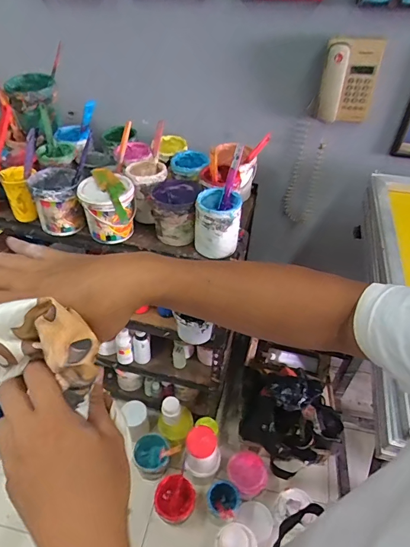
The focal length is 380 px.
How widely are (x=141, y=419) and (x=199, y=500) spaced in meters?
0.323

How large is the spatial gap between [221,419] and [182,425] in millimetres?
226

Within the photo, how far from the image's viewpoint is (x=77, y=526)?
0.234 m

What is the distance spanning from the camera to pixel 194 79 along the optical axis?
1114 millimetres

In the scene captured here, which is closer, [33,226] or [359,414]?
[33,226]

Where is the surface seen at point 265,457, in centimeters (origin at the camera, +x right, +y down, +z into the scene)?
(21.6, 65.6, 135.0)

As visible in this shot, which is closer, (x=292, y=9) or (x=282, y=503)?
(x=292, y=9)

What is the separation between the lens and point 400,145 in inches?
35.92

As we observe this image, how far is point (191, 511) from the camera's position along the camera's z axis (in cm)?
123.1

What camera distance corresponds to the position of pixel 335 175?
3.347ft

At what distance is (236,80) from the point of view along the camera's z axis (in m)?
1.023

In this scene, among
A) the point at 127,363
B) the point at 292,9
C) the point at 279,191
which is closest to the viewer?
the point at 292,9

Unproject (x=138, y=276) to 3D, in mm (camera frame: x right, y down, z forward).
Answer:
(-53, 3, 302)

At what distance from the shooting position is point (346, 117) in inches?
35.98

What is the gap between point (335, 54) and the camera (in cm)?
80.2

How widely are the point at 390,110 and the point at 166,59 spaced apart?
63.8 centimetres

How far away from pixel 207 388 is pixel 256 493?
363 millimetres

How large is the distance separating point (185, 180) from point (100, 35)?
0.547m

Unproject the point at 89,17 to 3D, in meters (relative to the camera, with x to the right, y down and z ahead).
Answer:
(-0.316, -0.701, 1.039)

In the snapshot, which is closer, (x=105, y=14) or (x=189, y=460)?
(x=105, y=14)

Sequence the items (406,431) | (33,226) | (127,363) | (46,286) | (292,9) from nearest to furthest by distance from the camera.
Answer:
(46,286)
(406,431)
(292,9)
(33,226)
(127,363)

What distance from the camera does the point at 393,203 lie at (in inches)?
35.80

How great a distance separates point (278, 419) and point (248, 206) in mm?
679
